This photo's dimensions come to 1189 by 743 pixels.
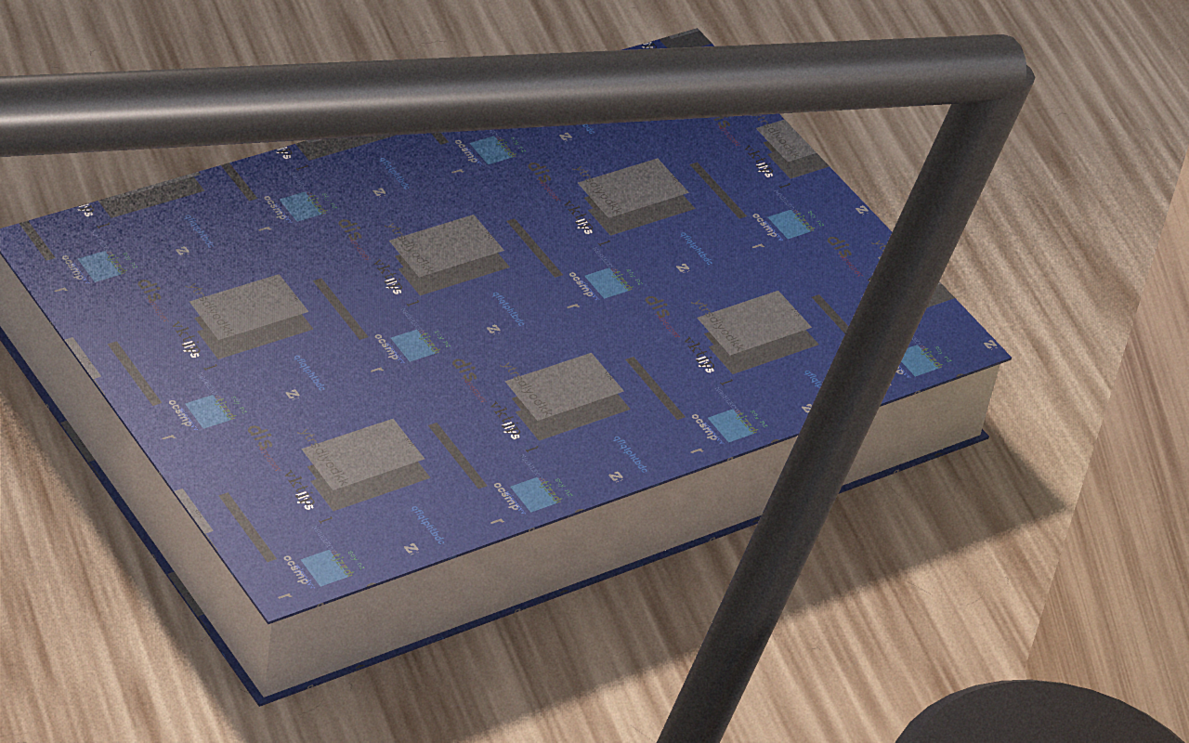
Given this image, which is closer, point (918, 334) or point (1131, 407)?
point (1131, 407)

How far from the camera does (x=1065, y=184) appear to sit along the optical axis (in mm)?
1084

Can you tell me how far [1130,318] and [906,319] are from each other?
366 mm

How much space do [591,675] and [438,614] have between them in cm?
4.1

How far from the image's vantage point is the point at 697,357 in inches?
37.88

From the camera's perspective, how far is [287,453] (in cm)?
91.6

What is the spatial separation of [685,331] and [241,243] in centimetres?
11.9

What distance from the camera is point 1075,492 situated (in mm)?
988

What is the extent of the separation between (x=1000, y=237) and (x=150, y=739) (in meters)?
0.31

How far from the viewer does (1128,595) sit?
85.6 centimetres

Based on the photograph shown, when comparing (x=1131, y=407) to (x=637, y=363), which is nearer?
(x=1131, y=407)

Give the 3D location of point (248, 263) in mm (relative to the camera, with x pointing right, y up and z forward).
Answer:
(-90, 28, 965)

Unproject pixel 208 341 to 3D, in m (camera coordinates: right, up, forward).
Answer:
(-0.098, 0.008, 0.942)

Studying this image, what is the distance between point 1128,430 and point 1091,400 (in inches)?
6.20

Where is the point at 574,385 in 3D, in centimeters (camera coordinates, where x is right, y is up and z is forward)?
(-0.5, -0.4, 94.8)

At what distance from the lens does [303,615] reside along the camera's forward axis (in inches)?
34.73

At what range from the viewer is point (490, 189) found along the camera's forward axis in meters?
1.00

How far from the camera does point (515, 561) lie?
91.6cm

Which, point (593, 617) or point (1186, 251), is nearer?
point (1186, 251)

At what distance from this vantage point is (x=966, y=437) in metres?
0.99

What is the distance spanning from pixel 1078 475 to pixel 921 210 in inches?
12.96
